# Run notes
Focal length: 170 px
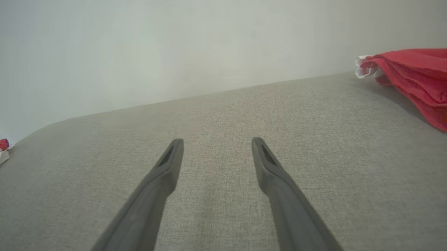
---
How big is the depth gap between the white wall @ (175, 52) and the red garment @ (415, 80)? around 30.3 centimetres
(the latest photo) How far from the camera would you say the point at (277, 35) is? around 42.0 centimetres
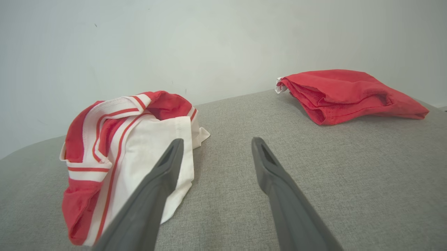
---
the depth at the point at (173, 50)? around 50.9 centimetres
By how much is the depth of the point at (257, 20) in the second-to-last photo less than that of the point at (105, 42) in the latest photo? 8.4 centimetres
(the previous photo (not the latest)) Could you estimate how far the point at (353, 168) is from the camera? around 14.2 centimetres
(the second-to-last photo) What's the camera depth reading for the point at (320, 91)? around 26.0 centimetres
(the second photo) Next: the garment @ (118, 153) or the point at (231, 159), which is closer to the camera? the garment @ (118, 153)
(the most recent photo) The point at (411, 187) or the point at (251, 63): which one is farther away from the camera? the point at (251, 63)
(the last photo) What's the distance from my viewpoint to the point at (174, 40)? around 49.5 centimetres
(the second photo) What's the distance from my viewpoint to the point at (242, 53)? around 51.7 centimetres
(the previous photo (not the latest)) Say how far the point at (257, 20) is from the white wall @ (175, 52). around 23.2 centimetres
